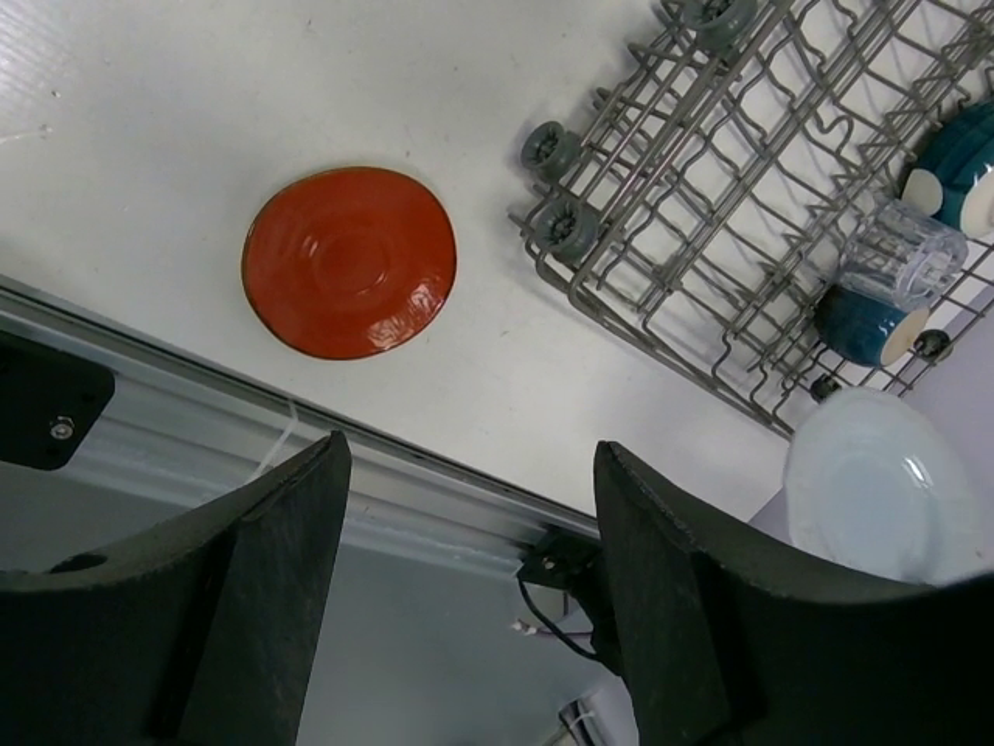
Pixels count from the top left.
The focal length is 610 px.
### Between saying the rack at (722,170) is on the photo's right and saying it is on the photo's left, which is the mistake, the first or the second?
the second

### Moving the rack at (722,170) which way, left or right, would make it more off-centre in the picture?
right

